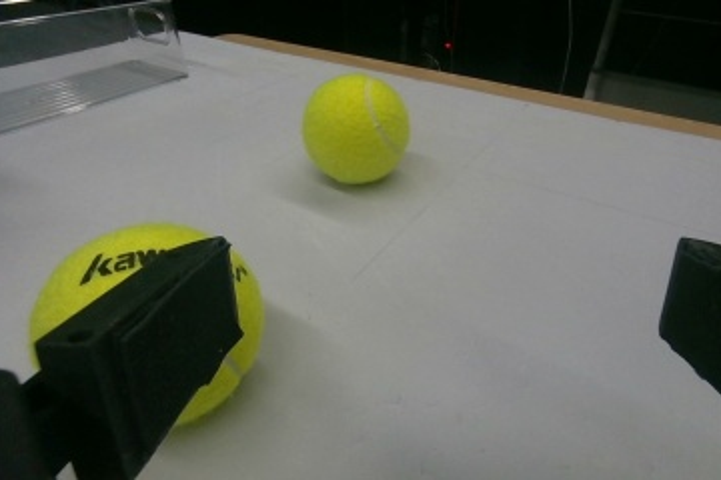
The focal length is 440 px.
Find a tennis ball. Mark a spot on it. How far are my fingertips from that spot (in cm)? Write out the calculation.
Where the fingertips would meet: pixel (445, 273), depth ≈ 11.2 cm
Tennis ball: pixel (355, 115), depth ≈ 23.7 cm
Forward = object depth − fingertip depth = 23.7 − 11.2 = 12.5 cm
Right of the fingertips ≈ -3.9 cm
Down from the fingertips ≈ -7.7 cm
Straight-line distance = √(forward² + right² + down²) = √(12.5² + (-3.9)² + (-7.7)²) = 15.2 cm
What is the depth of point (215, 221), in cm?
24.6
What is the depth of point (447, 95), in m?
0.412
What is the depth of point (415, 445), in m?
0.148
